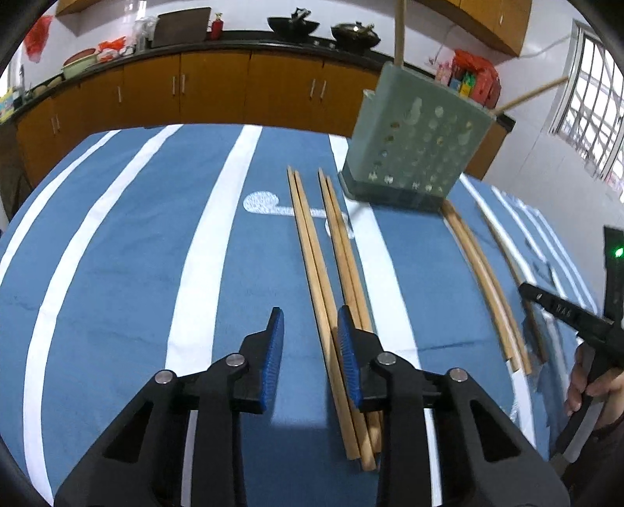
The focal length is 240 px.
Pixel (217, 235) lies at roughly 18 cm from the camera.
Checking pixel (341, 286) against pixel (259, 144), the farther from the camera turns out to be pixel (259, 144).
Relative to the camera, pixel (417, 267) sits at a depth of 20 cm.
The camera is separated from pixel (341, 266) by 18 cm.
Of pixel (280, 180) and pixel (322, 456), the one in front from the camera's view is pixel (322, 456).
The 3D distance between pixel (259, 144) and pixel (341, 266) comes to 21 cm.
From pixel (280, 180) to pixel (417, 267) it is 16 cm.
